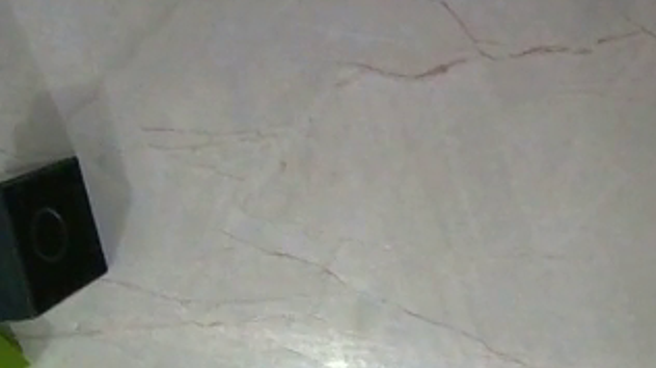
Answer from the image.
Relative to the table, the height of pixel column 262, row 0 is 0.000 metres.
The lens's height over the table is 0.186 metres.
